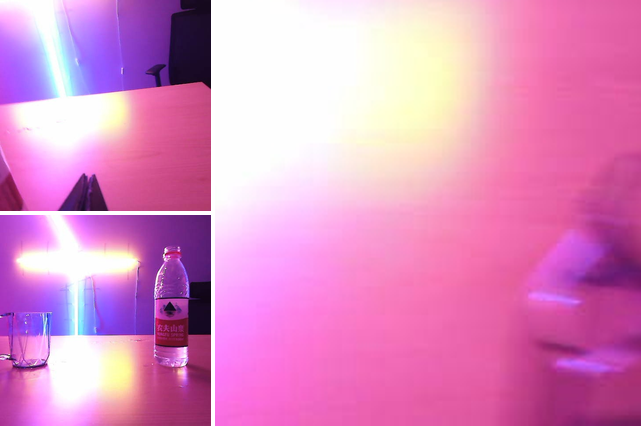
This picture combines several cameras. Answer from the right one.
1. Compute the depth of the surface at [473, 192] in camera coordinates. Use millimeters.
426 millimetres.
2. What is the depth value of the surface at [395, 335] (millimeters)?
327 millimetres.
3. How much distance lies between the surface at [473, 192] and the surface at [395, 335], point to point (millimeters)?
122 millimetres.
4. Work out how far the surface at [620, 76] is from the surface at [374, 135]. Use millimeters.
191 millimetres.
5. The surface at [629, 114] — depth (millimeters)?
519 millimetres.
6. Which one's nearer, the surface at [374, 135] or the surface at [545, 15]?
The surface at [374, 135].
7. Tell me the distance from the viewpoint to the surface at [411, 167]. Use millimeters.
445 millimetres.
